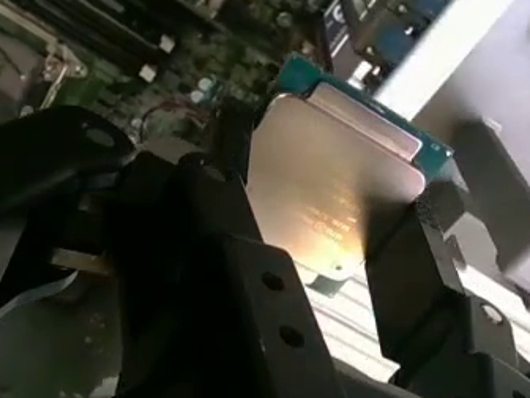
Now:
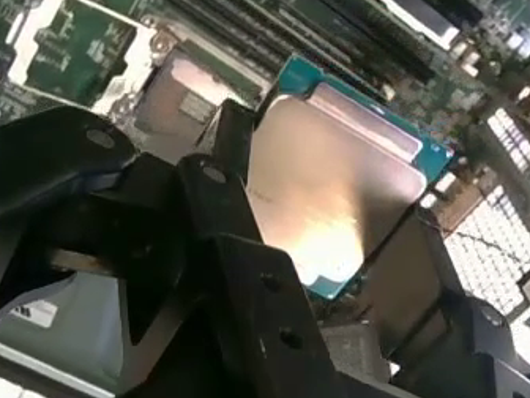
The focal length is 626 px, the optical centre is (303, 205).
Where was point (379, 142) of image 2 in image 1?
moved
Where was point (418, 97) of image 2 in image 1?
[211, 51]
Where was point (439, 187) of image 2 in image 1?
hidden
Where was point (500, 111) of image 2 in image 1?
hidden
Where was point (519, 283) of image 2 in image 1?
hidden
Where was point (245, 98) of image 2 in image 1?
[28, 53]
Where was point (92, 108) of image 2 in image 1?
out of view
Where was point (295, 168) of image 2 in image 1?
moved
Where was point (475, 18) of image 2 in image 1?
out of view
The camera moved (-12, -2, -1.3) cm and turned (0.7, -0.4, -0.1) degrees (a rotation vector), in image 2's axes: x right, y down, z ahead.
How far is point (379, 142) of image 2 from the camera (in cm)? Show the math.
Match in image 1: it moved, so can't triangulate
Estimated depth ~ 14.0 cm
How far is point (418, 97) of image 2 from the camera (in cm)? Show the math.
Match in image 1: (211, 51)
Lens distortion: small
Without the rotation = (211, 51) rotated by (-0.7, 0.4, 0.1) degrees = (216, 59)
Disparity in x = 216 - 418 = -202 px
Pixels from centre = 216 - 303 = -87 px
Depth = (focal length * move right - pixels from centre * move ahead) / disparity = (626 * (-12) - (-87) * (-1.3)) / (-202) = (-7512 - 113.1) / (-202) = -7625.1 / (-202) = 37.7 cm
